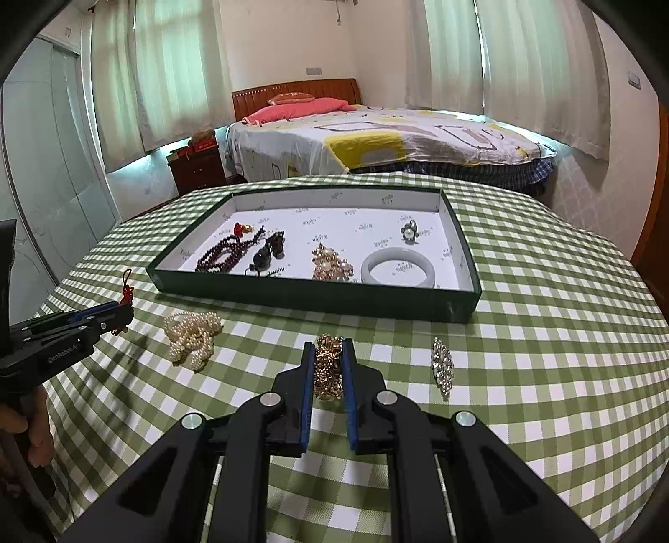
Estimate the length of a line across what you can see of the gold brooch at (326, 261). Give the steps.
True size ≈ 3.6 cm
Endpoints: (311, 260), (349, 263)
Size in pixels = √((349 − 311)² + (263 − 260)²) = 38 px
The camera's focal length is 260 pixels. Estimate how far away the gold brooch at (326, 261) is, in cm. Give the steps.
Depth = focal length × true size ÷ size in pixels = 260 × 3.6 ÷ 38 = 24.6 cm
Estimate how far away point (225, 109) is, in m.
1.789
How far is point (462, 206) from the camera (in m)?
0.327
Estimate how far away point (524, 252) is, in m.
0.244
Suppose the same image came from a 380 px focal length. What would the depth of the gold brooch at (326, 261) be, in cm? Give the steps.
Depth = focal length × true size ÷ size in pixels = 380 × 3.6 ÷ 38 = 36.0 cm
